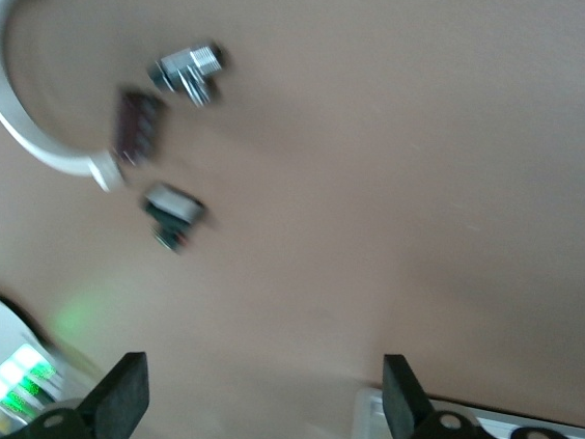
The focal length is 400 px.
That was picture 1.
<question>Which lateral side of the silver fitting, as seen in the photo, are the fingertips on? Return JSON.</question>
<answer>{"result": "right"}</answer>
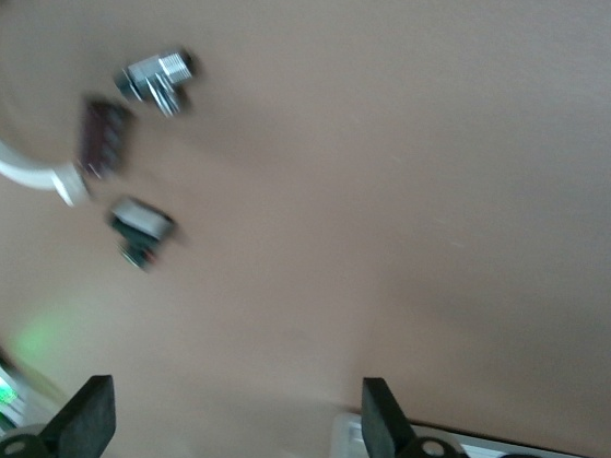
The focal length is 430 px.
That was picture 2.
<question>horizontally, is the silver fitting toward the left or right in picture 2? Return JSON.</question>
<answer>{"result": "left"}</answer>
